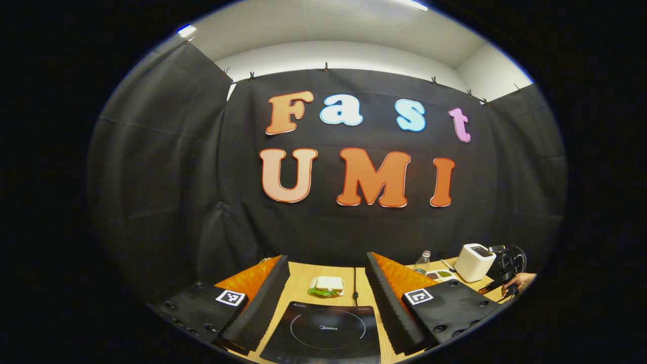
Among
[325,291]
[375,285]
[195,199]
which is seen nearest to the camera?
[375,285]

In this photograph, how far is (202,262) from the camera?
0.556 m

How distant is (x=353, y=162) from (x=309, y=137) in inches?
9.96

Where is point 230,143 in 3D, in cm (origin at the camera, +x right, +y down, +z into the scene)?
(-54.7, -26.6, 82.6)

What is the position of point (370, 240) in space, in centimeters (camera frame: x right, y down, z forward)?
(22.9, 31.6, 71.0)

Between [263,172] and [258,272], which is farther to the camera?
[263,172]

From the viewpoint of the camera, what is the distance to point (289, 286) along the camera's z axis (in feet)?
1.594

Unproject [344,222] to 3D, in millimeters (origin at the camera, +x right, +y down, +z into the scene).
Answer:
(105, 214, 736)

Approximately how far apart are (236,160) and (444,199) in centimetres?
116.4

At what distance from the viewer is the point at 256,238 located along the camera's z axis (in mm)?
851

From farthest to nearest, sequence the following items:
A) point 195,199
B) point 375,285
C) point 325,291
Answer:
1. point 195,199
2. point 325,291
3. point 375,285

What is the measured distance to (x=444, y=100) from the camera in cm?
65.7

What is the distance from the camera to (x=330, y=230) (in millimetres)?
750

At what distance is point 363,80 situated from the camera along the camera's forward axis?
722 mm

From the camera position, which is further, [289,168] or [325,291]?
[289,168]

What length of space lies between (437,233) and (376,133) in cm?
67.1

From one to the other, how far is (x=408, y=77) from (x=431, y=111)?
302 millimetres

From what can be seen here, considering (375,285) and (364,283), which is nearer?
(375,285)

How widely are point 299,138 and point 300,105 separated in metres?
0.219

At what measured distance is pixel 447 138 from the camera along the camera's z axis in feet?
2.146

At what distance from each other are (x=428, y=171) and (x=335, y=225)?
0.554 metres

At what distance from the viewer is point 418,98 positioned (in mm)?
679

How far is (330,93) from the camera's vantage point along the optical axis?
2.452ft
